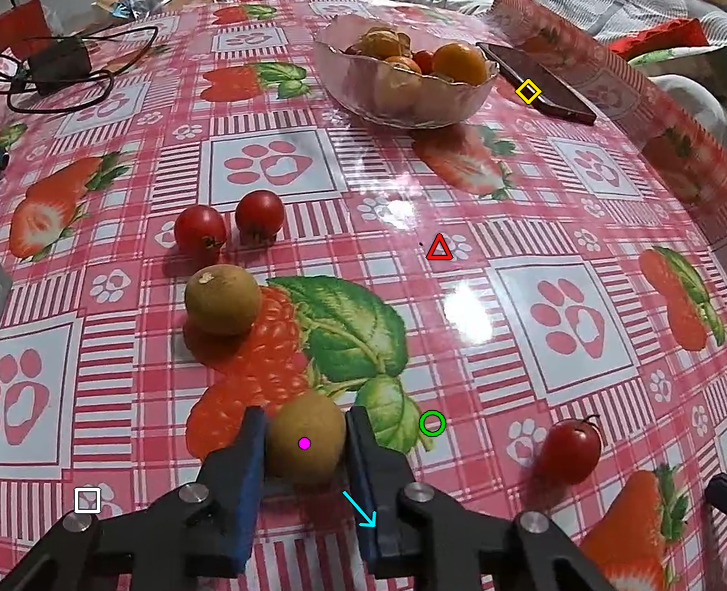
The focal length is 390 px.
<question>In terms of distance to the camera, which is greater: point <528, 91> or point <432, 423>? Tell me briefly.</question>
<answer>The more distant is point <528, 91>.</answer>
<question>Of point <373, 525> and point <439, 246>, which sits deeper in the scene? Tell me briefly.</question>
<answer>My answer is point <439, 246>.</answer>
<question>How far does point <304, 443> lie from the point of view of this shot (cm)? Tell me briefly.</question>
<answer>Close to 9.9 cm.</answer>
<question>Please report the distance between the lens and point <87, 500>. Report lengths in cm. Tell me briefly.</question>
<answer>Somewhere near 9.3 cm.</answer>
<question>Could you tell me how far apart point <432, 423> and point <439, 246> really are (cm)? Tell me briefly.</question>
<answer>Straight line: 8.4 cm.</answer>
